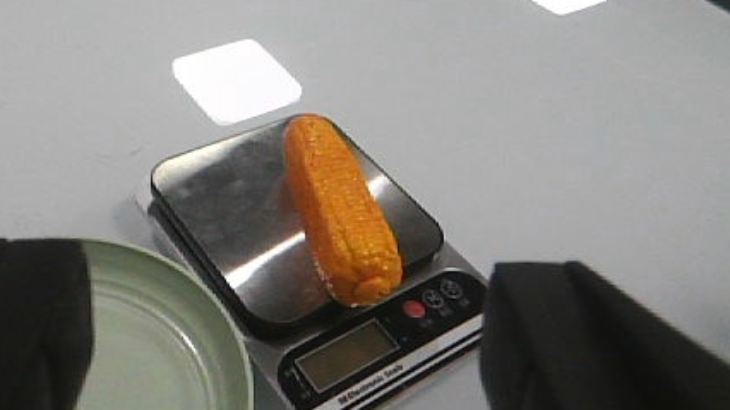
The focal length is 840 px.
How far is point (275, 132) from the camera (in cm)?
54.5
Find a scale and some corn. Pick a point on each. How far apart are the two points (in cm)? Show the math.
Scale: at (338, 362), depth: about 43.0 cm
Corn: at (350, 237), depth: about 42.7 cm
Difference across the image: about 6.5 cm
Depth difference = 43.0 - 42.7 = 0.3 cm
Straight-line distance = sqrt(difference across the image^2 + depth difference^2) = sqrt(6.5^2 + 0.3^2) = 6.5 cm
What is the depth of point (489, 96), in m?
0.675
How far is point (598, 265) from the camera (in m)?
0.540
